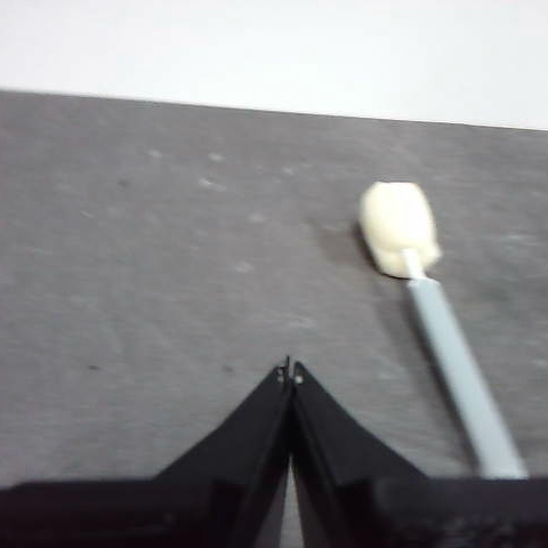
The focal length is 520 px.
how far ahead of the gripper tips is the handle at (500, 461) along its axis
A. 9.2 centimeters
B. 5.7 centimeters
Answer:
A
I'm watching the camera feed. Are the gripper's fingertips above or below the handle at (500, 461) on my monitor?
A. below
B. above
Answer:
B
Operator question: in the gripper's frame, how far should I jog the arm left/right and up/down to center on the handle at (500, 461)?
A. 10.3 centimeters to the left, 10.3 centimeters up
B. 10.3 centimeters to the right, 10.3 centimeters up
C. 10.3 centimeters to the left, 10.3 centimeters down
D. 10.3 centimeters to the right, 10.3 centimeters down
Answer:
D
